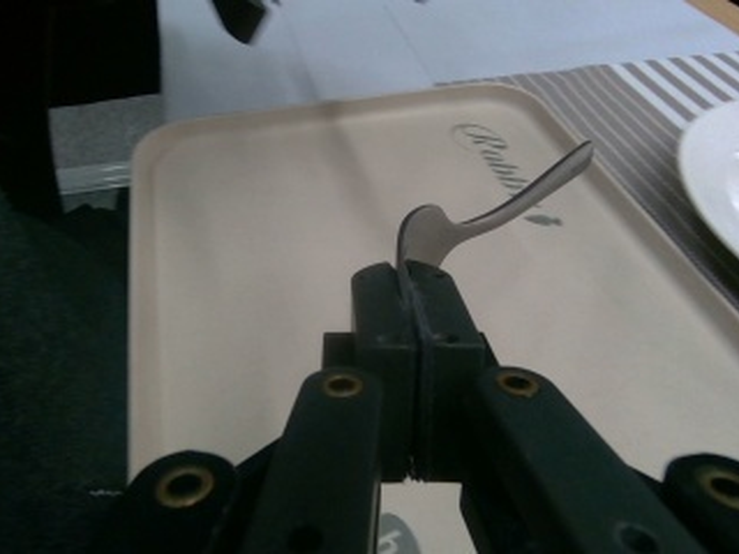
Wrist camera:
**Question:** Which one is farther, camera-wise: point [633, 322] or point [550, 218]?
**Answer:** point [550, 218]

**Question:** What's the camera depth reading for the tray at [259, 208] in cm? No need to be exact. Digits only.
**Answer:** 28

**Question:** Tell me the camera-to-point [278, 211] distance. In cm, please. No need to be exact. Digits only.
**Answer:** 28

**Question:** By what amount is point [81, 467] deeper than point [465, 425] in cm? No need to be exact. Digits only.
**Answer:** 10

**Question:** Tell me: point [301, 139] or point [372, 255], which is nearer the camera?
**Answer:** point [372, 255]

